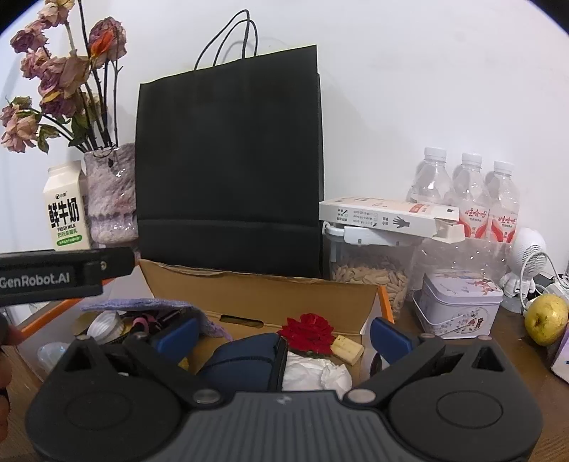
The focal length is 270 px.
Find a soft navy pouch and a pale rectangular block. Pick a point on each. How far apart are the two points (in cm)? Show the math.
Soft navy pouch: at (245, 363), depth ≈ 16.9 cm
Pale rectangular block: at (347, 347), depth ≈ 25.0 cm
Difference in the image plane ≈ 9.1 cm
Depth difference = 25.0 - 16.9 = 8.1 cm
Total distance = √(difference in the image plane² + depth difference²) = √(9.1² + 8.1²) = 12.2 cm
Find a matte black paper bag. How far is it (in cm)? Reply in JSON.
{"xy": [231, 178], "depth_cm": 28.5}
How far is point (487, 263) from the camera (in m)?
0.313
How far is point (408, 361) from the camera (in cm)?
7.0
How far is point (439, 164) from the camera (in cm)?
30.4
